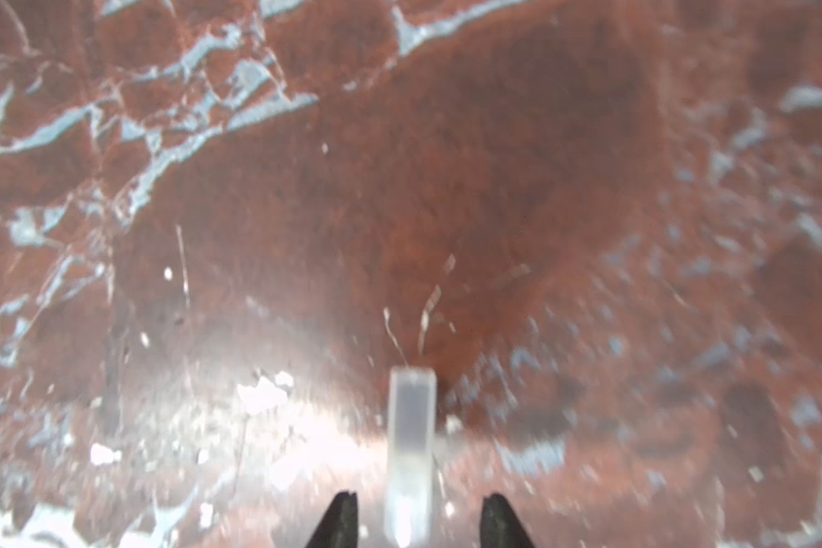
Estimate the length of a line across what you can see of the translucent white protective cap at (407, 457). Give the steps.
True size ≈ 1.2 cm
Edge pixels: (387, 457), (432, 459)
Apparent size = sqrt((432 - 387)^2 + (459 - 457)^2) = 45 px
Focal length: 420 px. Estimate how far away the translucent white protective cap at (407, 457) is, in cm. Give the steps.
Depth = focal length * true size / apparent size = 420 * 1.2 / 45 = 11.2 cm
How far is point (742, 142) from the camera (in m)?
0.097
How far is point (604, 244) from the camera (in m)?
0.102
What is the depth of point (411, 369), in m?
0.110
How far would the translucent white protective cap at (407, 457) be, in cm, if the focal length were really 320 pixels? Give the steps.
Depth = focal length * true size / apparent size = 320 * 1.2 / 45 = 8.5 cm
